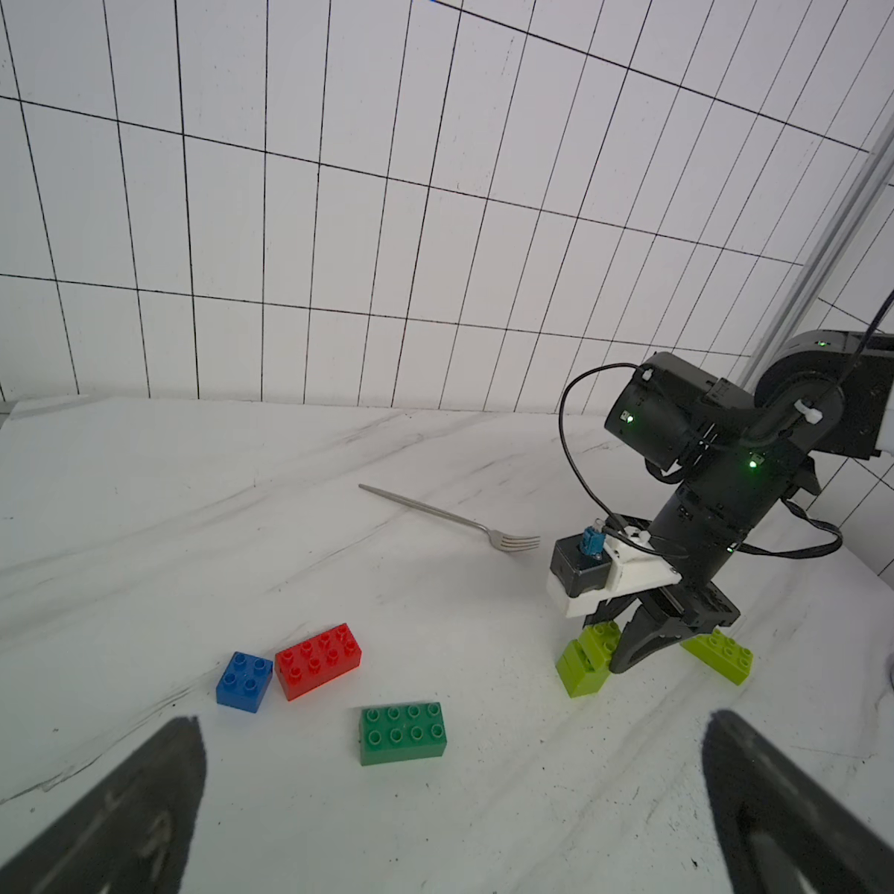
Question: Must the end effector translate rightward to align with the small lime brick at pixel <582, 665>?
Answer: Yes.

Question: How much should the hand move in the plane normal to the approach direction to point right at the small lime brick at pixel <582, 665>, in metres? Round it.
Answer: To line the gripper up with the small lime brick at pixel <582, 665> in its own frame, it should move 0.12 metres right and 0.26 metres down.

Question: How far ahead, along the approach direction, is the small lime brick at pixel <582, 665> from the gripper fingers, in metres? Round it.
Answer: Only counting the approach direction, the small lime brick at pixel <582, 665> is forward of the fingertip plane by 0.25 metres.

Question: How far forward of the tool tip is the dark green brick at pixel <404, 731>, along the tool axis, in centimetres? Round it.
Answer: In the gripper's forward direction, the gap from the tips to the dark green brick at pixel <404, 731> measures 18 centimetres.

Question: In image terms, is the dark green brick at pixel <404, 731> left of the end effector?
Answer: Yes.

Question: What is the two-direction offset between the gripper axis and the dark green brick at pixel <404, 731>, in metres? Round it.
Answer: The alignment correction needed for the dark green brick at pixel <404, 731> in the gripper's own frame is 0.03 metres left and 0.25 metres down.

